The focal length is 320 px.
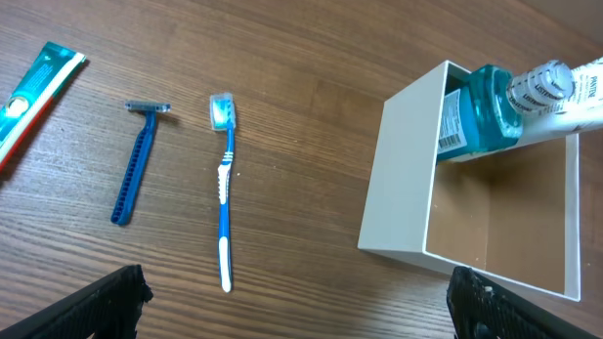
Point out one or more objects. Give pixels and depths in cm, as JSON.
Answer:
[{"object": "blue razor", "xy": [136, 174], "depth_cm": 27.8}, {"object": "blue-and-white toothbrush", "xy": [224, 190], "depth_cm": 29.9}, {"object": "bottle", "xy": [473, 114], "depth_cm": 28.5}, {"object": "container", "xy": [400, 179], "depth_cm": 30.8}, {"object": "teal toothpaste tube", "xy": [28, 105], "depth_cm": 25.2}]

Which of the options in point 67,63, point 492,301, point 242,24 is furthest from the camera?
point 242,24

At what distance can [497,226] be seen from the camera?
0.399 meters

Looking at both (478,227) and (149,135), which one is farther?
(478,227)

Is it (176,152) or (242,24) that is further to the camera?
(242,24)

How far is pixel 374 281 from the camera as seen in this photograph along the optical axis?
0.341 meters

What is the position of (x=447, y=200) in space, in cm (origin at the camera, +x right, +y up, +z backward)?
(18.1, -3.9, -39.6)

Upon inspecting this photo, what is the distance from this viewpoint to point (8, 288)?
0.237 m

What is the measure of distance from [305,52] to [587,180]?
489mm

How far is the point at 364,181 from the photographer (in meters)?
0.361

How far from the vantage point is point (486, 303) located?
0.251 ft

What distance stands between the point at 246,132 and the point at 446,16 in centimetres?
35.6

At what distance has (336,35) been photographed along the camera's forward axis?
390mm

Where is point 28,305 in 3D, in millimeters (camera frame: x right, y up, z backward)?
(-210, -105, -239)

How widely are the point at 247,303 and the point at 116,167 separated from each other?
6.72 inches

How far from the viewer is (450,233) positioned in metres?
0.388

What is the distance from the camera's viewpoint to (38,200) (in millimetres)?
254

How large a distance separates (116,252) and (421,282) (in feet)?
1.028
